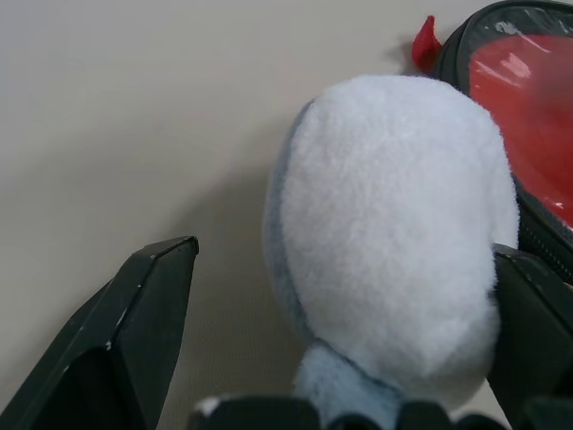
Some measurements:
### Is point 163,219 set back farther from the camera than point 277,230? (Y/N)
Y.

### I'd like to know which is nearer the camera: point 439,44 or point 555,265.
point 555,265

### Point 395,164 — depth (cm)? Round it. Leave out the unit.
7

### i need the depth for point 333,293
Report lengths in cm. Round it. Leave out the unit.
7

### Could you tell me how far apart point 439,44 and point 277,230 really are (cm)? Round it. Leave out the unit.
16

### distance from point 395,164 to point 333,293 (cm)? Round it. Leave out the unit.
3

